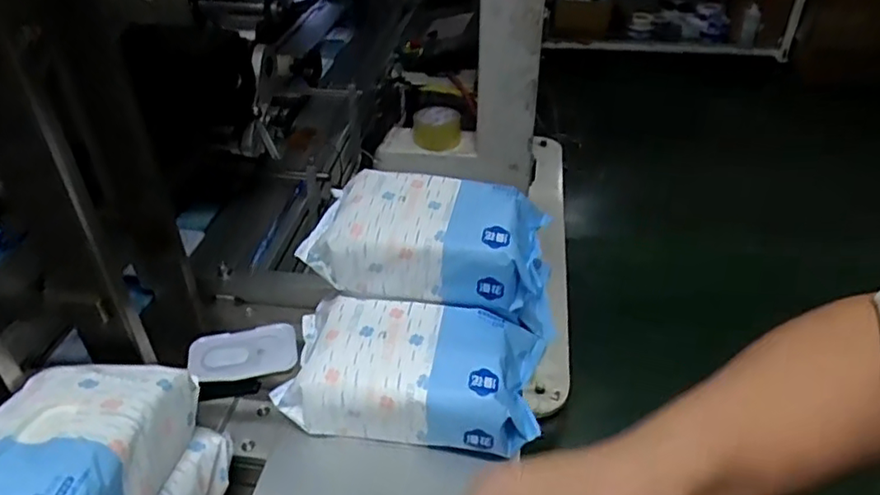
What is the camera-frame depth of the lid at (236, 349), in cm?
59.5
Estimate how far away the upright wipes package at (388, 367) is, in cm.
47.1
